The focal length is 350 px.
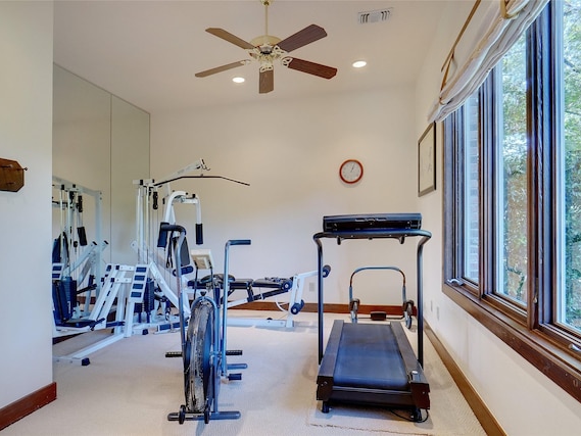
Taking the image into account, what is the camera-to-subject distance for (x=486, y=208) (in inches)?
88.5

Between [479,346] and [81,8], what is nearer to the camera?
[479,346]

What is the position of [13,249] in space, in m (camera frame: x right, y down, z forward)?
(-1.65, 0.19, 2.00)

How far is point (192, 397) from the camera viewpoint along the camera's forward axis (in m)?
2.03

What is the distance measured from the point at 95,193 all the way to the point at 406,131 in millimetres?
3817

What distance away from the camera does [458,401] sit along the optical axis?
2285 mm

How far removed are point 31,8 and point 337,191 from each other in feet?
11.7

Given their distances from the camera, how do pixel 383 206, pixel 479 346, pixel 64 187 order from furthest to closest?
pixel 383 206
pixel 64 187
pixel 479 346

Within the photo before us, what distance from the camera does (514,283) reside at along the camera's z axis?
2001 mm

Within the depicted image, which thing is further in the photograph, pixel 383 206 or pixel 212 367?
pixel 383 206

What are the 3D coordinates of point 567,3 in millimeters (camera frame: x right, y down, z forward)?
(1096, -851, 1421)

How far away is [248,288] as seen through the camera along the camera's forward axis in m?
3.73

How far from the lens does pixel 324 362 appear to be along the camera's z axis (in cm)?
237

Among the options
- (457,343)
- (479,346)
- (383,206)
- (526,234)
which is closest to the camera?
(526,234)

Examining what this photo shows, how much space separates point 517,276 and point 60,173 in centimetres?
406

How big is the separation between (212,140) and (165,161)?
81 centimetres

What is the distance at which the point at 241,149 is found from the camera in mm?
4979

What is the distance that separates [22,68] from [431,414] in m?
3.27

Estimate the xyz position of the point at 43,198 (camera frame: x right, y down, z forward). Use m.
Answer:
(-1.62, -0.13, 2.20)

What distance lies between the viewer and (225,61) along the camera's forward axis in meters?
3.69

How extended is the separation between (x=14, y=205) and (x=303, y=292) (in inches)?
137

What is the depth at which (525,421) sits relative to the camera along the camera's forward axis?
60.2 inches

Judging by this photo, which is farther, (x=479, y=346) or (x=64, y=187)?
(x=64, y=187)
